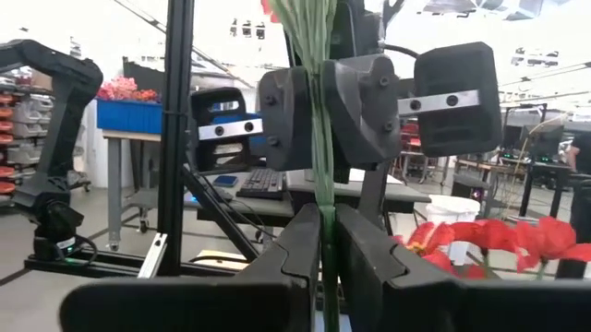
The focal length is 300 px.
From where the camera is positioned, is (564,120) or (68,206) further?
(564,120)

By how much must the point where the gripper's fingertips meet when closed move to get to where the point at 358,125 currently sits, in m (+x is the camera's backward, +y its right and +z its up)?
(-0.011, 0.013, 0.035)

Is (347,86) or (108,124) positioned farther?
(108,124)

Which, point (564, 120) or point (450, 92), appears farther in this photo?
point (564, 120)

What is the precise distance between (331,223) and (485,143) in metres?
0.117

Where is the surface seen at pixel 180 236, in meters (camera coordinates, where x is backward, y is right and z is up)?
(-0.547, -0.219, -0.127)

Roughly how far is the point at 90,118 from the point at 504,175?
529.3cm

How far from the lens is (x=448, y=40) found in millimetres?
3516

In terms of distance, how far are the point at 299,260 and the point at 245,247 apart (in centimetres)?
49.4

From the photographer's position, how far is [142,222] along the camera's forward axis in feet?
9.219

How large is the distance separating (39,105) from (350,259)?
411.3 centimetres

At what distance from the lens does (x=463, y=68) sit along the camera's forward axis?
17.3 cm

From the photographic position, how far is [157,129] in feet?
6.530

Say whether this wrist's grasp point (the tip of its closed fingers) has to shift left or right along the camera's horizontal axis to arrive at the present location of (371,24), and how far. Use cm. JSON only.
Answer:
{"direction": "right", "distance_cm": 3.6}

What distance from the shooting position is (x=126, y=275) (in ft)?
1.842

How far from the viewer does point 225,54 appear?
3799mm

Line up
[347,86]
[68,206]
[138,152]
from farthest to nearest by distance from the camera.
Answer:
[138,152] > [68,206] > [347,86]

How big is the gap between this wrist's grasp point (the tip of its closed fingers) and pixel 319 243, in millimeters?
19

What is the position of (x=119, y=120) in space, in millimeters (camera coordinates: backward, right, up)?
(-1929, -1171, 307)

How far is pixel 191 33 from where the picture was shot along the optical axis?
0.498 meters

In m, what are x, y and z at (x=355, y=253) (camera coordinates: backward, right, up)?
(-0.080, 0.015, -0.023)

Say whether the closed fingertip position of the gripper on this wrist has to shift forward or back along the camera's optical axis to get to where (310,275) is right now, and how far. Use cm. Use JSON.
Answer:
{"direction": "back", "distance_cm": 4.8}

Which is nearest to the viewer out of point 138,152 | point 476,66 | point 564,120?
point 476,66

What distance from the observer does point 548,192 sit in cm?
366.4

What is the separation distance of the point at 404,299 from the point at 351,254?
3.2 cm

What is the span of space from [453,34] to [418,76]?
4054 millimetres

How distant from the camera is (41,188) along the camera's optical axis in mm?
532
